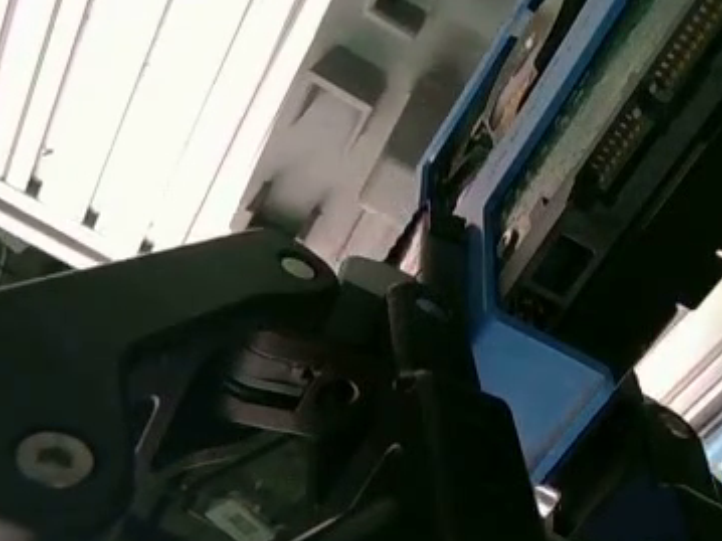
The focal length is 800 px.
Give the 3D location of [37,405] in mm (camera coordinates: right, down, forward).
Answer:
(-30, 13, 78)

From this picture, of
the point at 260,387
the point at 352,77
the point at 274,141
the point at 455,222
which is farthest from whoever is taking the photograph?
the point at 274,141

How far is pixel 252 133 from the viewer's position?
1.662 ft

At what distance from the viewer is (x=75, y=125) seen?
0.530 meters

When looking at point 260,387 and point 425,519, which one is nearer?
point 425,519

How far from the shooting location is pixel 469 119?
22.1 centimetres

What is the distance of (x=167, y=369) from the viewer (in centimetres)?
9.5

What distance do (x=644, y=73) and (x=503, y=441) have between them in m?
0.062

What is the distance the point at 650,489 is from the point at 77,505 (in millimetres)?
76

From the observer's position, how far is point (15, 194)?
0.559 metres

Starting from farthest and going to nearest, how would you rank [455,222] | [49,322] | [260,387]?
[455,222] → [260,387] → [49,322]

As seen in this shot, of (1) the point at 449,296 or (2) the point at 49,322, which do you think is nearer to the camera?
(2) the point at 49,322

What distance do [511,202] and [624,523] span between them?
6.5 cm

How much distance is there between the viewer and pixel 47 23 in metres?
0.500

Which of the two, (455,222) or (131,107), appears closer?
(455,222)

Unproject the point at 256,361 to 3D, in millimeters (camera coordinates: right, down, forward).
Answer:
(-14, 12, 109)

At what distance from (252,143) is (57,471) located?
0.449 metres

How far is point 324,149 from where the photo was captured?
48.7cm

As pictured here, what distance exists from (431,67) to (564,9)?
0.940 feet

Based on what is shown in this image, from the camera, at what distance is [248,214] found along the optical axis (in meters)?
0.493

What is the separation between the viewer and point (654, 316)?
0.409ft

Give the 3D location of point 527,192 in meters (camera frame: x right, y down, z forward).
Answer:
(0.030, -0.014, 0.144)

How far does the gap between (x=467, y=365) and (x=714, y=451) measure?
460 millimetres
